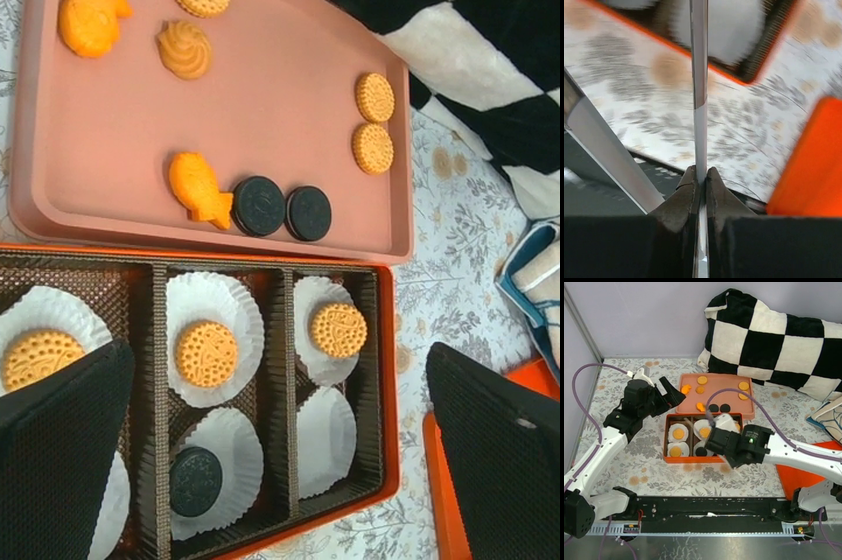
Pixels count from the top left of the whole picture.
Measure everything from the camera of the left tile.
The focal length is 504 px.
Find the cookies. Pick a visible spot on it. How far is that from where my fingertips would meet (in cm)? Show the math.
Where the fingertips would meet: at (280, 348), depth ≈ 14.9 cm
Cookies: at (207, 352), depth ≈ 36.5 cm
Ahead = object depth - fingertip depth = 36.5 - 14.9 = 21.6 cm
Right of the fingertips ≈ -5.7 cm
Down from the fingertips ≈ 3.0 cm
Distance = √(ahead² + right² + down²) = √(21.6² + (-5.7)² + 3.0²) = 22.5 cm
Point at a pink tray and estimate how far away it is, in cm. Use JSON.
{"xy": [280, 129], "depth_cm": 41.8}
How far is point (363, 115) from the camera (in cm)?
48.1
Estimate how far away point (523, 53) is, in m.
0.43
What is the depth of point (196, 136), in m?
0.37
